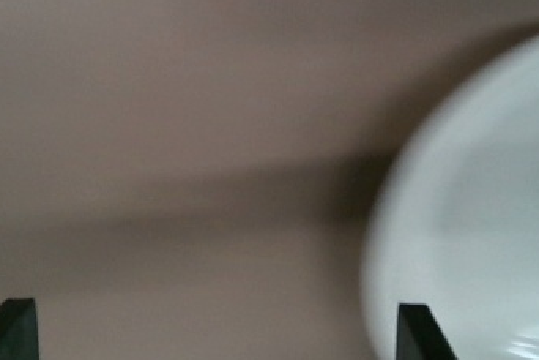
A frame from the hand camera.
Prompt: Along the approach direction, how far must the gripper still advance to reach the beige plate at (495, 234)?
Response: 9 centimeters

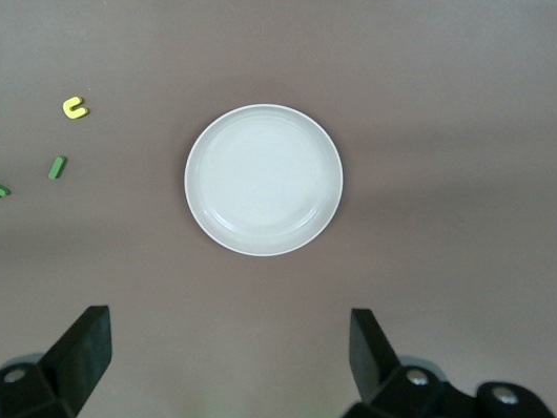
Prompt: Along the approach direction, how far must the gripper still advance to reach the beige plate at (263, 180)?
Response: 37 centimeters

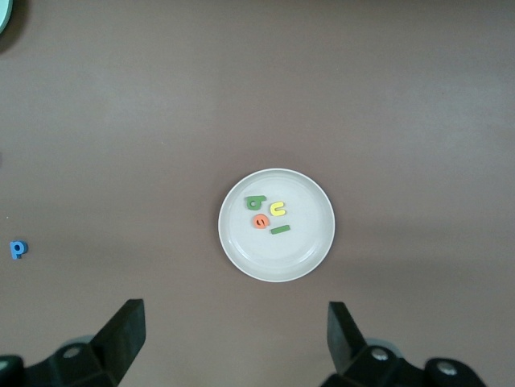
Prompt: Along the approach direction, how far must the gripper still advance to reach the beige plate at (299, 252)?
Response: 38 centimeters

